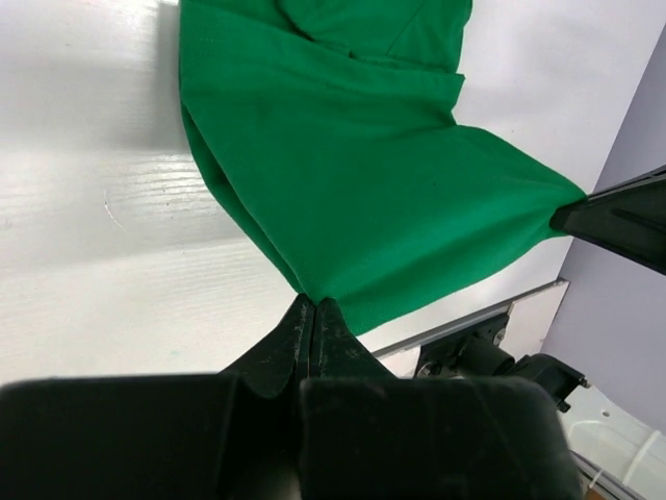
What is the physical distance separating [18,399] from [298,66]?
24.2 cm

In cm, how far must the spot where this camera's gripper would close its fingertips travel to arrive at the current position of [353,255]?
2.6

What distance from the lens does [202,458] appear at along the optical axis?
0.032 metres

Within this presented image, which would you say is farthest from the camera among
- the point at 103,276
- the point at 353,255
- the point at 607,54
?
the point at 607,54

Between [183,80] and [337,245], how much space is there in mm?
125

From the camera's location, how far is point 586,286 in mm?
700

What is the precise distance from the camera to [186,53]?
0.672 ft

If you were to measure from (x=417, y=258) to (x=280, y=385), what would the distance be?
0.452 ft

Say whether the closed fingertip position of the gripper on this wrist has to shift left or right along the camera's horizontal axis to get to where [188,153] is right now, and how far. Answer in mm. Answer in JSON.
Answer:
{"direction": "left", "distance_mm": 79}

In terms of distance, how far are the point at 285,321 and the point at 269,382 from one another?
0.043m

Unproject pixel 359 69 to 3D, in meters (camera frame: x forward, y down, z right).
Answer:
(0.263, -0.121, 0.015)

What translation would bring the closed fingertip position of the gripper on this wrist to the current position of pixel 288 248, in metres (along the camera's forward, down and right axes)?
(0.006, -0.019, -0.012)

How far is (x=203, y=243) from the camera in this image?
26.4cm

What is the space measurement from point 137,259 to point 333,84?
0.162 metres

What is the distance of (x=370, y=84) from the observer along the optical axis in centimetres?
27.2

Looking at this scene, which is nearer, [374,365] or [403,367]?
[374,365]

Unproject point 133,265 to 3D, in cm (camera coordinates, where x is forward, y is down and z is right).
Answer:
(24.3, 0.5, -12.1)

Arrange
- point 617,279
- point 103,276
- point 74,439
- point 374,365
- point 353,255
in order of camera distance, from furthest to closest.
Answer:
1. point 617,279
2. point 103,276
3. point 353,255
4. point 374,365
5. point 74,439

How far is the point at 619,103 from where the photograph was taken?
0.551 metres

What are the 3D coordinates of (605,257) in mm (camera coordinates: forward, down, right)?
(667, 3, 446)

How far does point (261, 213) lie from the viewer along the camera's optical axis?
0.166 metres

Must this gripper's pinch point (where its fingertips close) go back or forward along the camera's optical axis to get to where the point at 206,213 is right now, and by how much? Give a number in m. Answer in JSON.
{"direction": "forward", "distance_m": 0.107}

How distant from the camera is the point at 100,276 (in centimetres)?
23.4

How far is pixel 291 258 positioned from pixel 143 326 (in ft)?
0.533

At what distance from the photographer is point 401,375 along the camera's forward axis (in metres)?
0.496

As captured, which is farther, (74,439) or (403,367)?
(403,367)

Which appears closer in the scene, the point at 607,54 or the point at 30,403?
the point at 30,403
